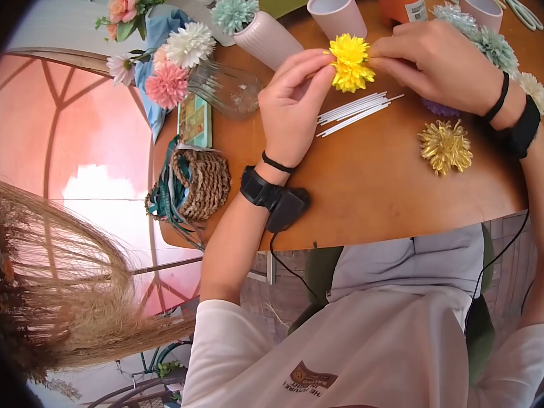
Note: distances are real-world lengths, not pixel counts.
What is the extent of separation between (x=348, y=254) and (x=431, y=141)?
0.393 metres

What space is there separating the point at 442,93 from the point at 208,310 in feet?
1.253

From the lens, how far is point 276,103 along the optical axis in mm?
195

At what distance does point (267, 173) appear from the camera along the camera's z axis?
257 mm

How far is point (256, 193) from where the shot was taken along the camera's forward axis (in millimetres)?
261

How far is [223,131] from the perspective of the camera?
0.389 metres

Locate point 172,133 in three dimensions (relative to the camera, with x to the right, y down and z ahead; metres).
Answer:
(-0.302, -0.210, 0.552)

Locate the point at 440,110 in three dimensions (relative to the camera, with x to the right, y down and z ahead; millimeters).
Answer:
(181, -102, 154)

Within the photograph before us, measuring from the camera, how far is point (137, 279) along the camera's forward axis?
679 millimetres

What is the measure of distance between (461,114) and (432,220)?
137 millimetres

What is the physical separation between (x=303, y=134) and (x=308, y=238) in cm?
14.2

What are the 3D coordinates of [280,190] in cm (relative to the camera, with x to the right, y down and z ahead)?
(1.0, -1.7, 26.6)

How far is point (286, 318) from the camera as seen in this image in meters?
1.142

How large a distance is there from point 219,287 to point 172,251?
0.791 m

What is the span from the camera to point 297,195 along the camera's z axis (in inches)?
10.01

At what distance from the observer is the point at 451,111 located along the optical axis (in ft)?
0.471

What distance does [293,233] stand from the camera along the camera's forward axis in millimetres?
297

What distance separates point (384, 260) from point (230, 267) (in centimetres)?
34.5
